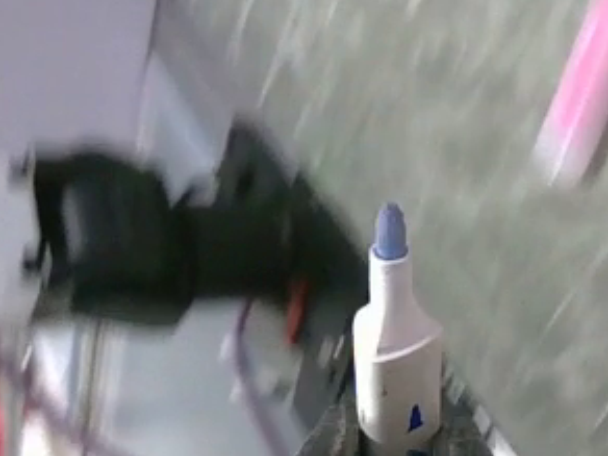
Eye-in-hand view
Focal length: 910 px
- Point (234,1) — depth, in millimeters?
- 617 millimeters
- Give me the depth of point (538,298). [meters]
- 0.343 meters
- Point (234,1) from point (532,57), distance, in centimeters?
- 31.0 centimeters
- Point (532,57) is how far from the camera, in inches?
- 13.7 inches
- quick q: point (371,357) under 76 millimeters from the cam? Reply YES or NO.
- NO
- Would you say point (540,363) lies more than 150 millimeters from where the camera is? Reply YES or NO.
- YES
